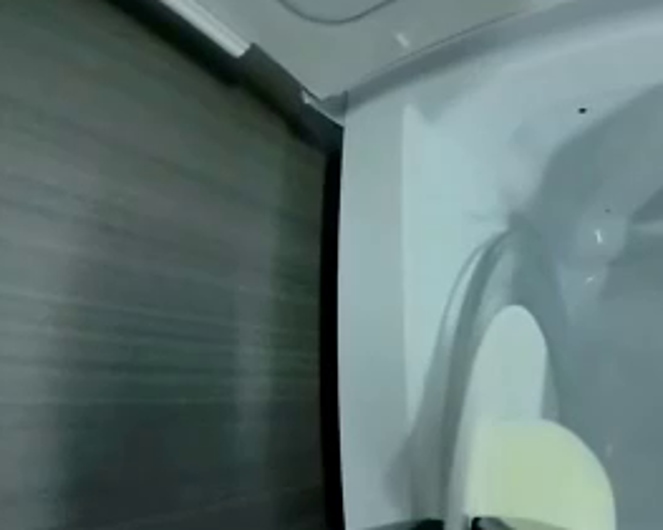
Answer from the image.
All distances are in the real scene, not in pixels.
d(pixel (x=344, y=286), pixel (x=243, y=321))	3.6cm.
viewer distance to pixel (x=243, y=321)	13.4cm.
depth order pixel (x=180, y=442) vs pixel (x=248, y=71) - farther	Pixel (x=248, y=71).
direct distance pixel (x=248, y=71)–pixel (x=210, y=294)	8.1cm.
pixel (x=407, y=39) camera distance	11.5cm.
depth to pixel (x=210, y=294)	12.8cm.
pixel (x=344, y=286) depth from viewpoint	13.5cm.
